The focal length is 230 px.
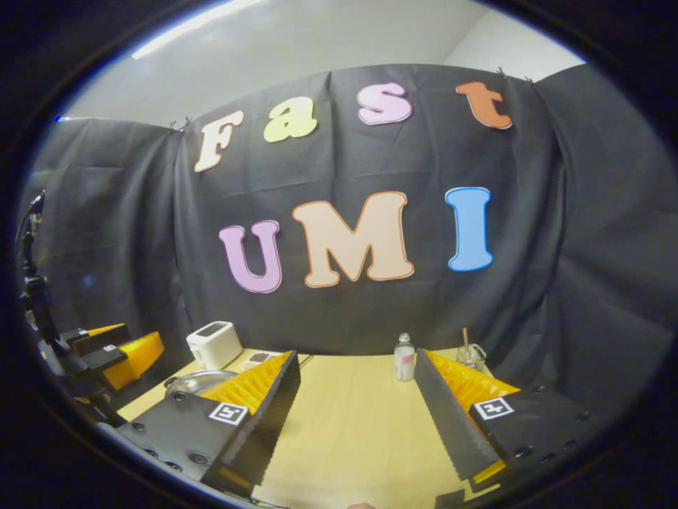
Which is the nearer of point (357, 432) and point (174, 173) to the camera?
point (357, 432)

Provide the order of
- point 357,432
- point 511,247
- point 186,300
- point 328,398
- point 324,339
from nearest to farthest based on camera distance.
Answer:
1. point 357,432
2. point 328,398
3. point 511,247
4. point 324,339
5. point 186,300

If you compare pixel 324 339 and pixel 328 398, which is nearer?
pixel 328 398

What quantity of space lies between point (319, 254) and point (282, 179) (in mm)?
335

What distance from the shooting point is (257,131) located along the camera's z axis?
0.75 m

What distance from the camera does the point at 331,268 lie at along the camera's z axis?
772 millimetres

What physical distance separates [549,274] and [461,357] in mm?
536

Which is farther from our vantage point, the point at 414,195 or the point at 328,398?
the point at 414,195

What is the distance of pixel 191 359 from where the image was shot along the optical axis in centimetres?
98.6

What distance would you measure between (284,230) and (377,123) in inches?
21.48

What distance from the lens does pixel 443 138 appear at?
2.093 ft

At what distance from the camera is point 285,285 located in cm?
81.8

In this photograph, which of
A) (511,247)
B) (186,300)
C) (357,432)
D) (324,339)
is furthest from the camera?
(186,300)

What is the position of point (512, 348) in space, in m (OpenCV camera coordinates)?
(0.766, 0.473, 0.706)

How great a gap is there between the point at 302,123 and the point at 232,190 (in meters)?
0.40

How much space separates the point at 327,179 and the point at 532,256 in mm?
840

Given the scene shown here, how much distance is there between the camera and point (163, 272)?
0.94m

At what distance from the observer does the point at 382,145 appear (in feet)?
2.23

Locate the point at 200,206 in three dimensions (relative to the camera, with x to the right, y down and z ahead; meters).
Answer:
(-0.619, -0.242, 0.850)

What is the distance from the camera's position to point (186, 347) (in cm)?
101.5

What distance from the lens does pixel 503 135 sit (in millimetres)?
587

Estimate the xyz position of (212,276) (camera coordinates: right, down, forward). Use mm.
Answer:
(-566, 107, 892)

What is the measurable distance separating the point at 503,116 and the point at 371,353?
1.23 meters
